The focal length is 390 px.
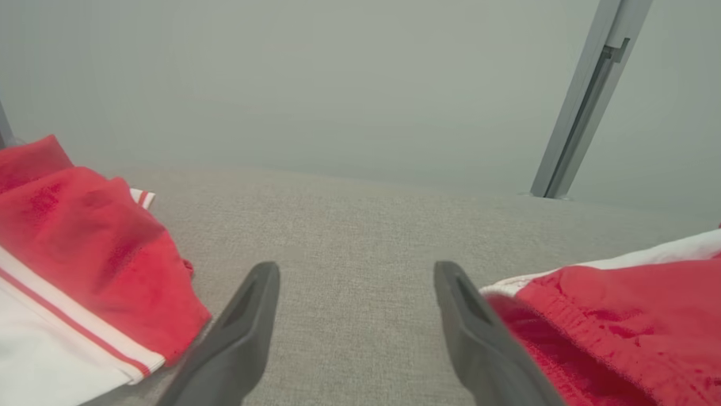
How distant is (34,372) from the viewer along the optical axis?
0.532ft

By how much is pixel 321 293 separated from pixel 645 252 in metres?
0.22

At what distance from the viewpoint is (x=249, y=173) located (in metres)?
0.40

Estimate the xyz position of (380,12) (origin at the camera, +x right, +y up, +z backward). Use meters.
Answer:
(0.029, 0.268, -0.579)

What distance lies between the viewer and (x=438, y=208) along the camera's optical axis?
345 mm

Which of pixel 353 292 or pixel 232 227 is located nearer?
pixel 353 292

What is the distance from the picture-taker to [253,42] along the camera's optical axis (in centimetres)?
61.0

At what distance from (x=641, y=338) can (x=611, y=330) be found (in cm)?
1.1

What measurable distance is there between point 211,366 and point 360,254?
20.4cm

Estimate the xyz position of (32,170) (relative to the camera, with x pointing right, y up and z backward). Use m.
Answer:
(-0.187, 0.019, -0.221)

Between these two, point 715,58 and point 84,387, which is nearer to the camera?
point 84,387

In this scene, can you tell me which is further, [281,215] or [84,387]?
[281,215]

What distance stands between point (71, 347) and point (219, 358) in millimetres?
155

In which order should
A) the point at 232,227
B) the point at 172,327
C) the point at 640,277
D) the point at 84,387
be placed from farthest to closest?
the point at 232,227 > the point at 640,277 > the point at 172,327 > the point at 84,387

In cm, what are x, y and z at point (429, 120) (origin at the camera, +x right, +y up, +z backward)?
(11.2, 13.2, -64.6)

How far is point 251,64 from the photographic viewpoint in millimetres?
626

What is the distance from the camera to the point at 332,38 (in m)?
0.60

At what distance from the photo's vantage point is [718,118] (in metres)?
0.60

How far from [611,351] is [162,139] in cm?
73.2

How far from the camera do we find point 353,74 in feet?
2.04

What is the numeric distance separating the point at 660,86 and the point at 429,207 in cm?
50.1

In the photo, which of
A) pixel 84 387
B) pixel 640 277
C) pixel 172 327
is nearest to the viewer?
pixel 84 387

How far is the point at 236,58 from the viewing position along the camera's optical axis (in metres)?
0.62
